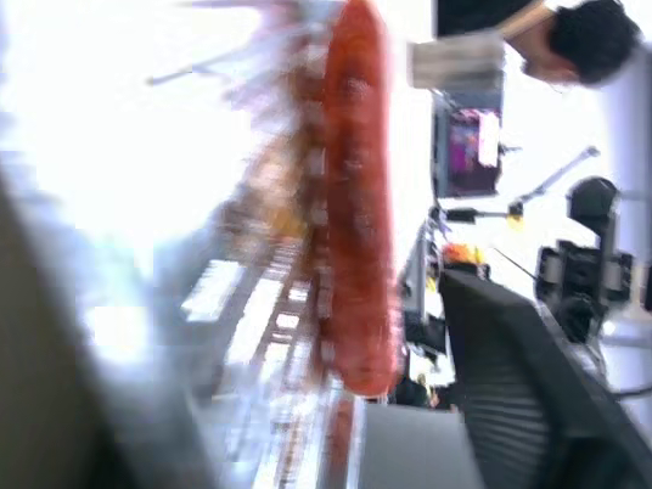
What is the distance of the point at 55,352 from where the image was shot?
0.06 meters

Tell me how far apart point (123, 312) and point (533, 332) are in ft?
0.20

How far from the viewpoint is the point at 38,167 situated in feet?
0.20

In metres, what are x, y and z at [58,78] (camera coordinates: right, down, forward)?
(-0.035, -0.022, 0.061)

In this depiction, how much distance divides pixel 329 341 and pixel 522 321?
7.0 centimetres

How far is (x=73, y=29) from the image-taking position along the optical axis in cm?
6.2

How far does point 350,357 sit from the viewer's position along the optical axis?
0.13 metres

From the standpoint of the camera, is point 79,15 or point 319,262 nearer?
point 79,15

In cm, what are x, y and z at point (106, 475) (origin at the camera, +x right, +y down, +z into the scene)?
(-3.1, 3.3, 6.6)

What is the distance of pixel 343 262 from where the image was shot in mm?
122

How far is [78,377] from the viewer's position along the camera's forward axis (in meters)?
0.06

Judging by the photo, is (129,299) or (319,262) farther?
(319,262)

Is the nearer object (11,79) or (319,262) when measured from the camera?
(11,79)

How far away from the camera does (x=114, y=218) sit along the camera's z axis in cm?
7.0

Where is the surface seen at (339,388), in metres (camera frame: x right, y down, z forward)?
(0.004, 0.046, 0.152)

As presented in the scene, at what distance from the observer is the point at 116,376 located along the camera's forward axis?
69mm

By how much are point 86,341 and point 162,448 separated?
2.4cm

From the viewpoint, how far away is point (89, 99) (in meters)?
0.07
